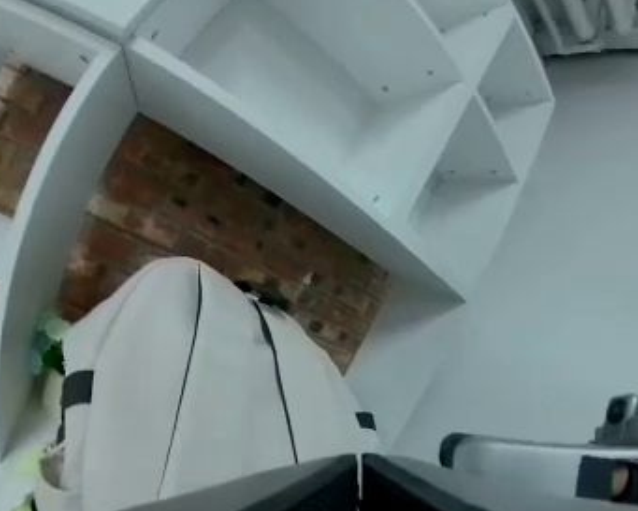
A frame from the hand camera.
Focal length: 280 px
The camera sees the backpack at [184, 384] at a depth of 20.7 cm.
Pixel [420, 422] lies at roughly 78.3 cm from the camera.
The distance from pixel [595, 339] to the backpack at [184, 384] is 86.9 cm.
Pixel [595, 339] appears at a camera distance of 49.7 cm.
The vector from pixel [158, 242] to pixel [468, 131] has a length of 66.7 cm.
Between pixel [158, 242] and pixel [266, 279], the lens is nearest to pixel [158, 242].
